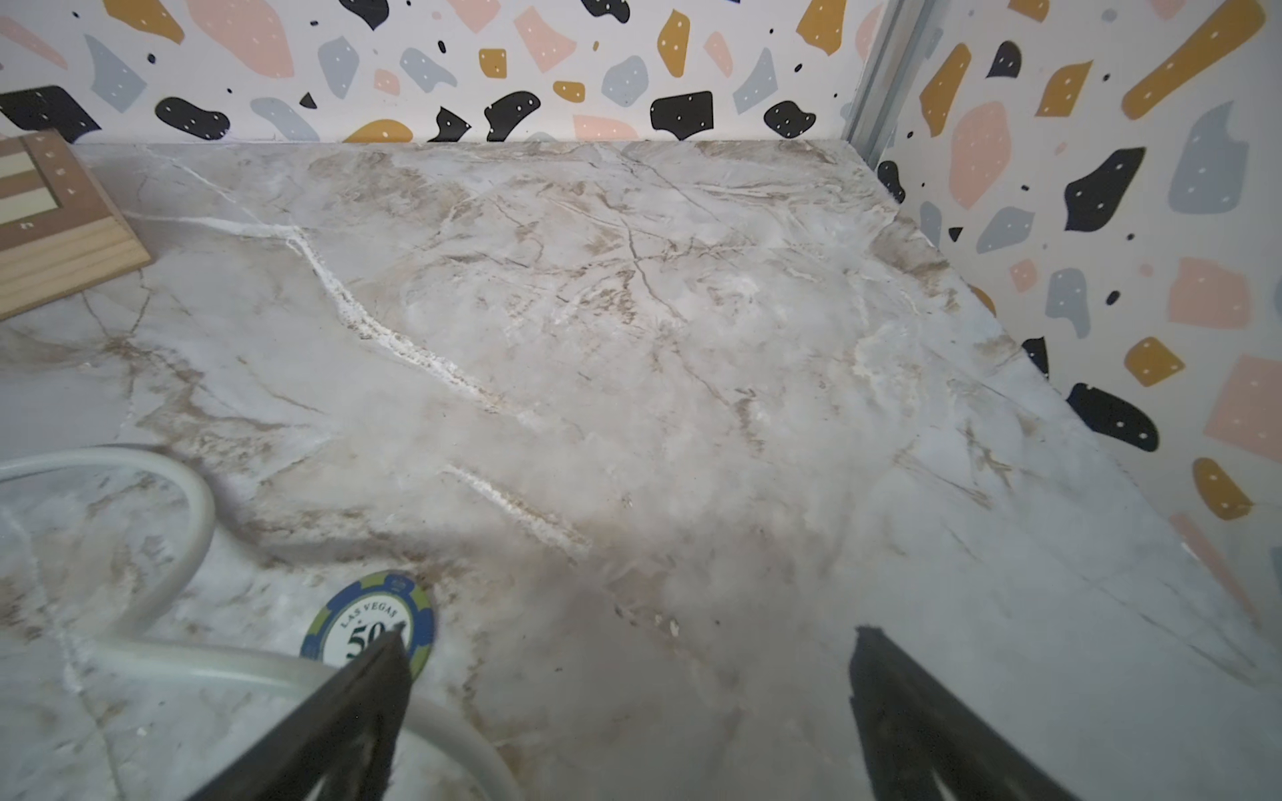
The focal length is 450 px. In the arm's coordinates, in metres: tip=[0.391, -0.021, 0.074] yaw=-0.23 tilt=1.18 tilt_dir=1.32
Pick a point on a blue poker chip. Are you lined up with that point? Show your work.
Blue poker chip: at (380, 602)
Spot straight below the gripper: (623, 706)
Gap right in the image: about -0.083 m
Gap up in the image: about 0.027 m
Image right, in the arm's axes = (cos(yaw), sin(yaw)) = (cos(-0.23), sin(-0.23)) = (0.974, -0.228)
Image up, in the arm's axes = (-sin(yaw), cos(yaw)) = (0.228, 0.974)
Move = gap right * image right + gap up * image up = -0.083 * (0.974, -0.228) + 0.027 * (0.228, 0.974) = (-0.075, 0.045) m
New position = tip + move = (0.391, -0.021) + (-0.075, 0.045) = (0.316, 0.024) m
Distance to move = sqrt((-0.075)^2 + 0.045^2) = 0.087 m
Lined up (within 0.02 m)? 0.087 >= 0.02, so no
